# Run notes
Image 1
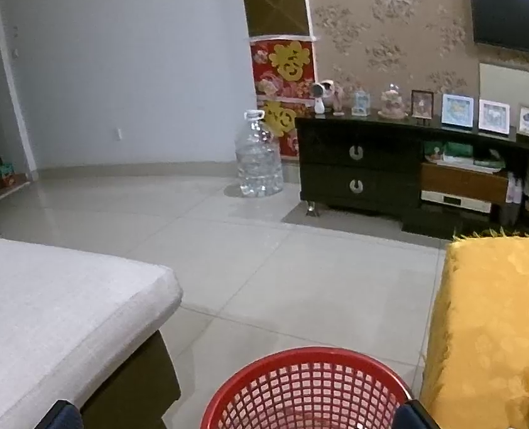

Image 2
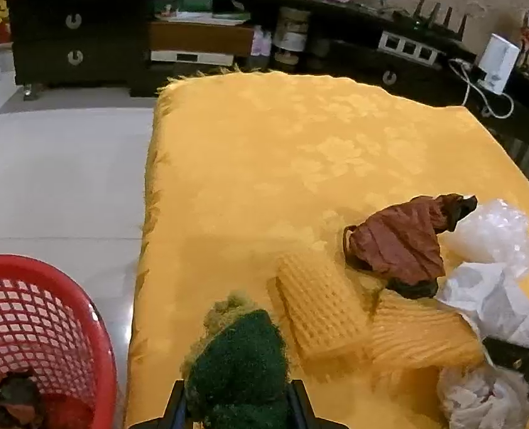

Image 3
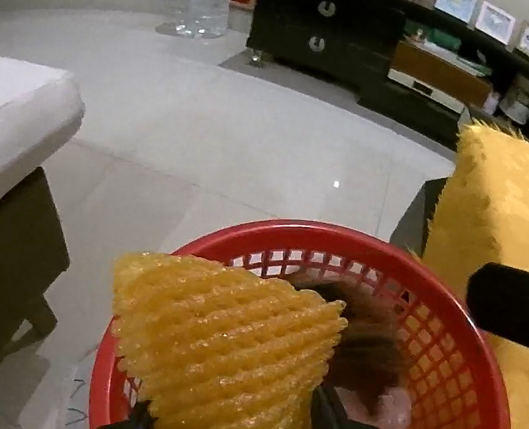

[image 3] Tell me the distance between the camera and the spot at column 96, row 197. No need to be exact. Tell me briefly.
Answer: Approximately 78 cm.
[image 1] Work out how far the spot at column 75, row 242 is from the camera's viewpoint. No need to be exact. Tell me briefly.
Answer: Somewhere near 177 cm.
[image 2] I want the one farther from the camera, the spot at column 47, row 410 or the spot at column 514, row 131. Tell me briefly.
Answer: Looks like the spot at column 514, row 131.
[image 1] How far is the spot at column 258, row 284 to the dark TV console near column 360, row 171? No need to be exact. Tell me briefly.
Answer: About 63 cm.
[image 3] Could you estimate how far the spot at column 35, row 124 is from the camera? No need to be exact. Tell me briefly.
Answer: Maybe 29 cm.
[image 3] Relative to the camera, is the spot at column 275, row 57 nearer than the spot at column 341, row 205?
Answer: no
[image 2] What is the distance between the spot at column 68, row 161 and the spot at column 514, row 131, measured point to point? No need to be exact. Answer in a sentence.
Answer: It comes to 175 cm.
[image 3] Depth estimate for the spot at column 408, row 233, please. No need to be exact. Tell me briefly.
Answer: Close to 64 cm.
